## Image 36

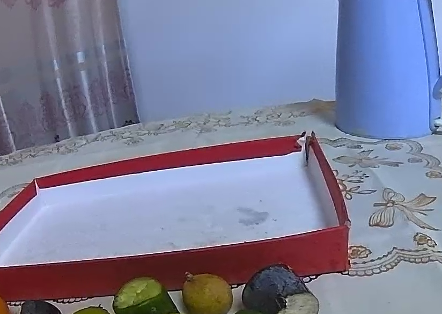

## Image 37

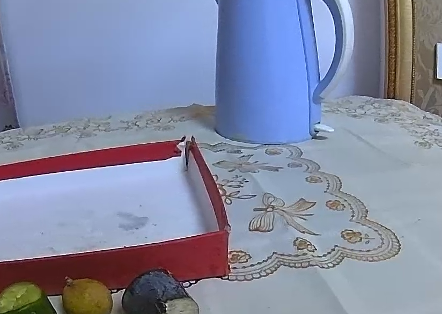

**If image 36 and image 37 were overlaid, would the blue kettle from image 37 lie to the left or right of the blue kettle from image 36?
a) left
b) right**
a) left

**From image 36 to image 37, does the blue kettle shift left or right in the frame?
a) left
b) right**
a) left

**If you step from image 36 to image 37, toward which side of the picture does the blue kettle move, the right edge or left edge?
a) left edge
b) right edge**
a) left edge

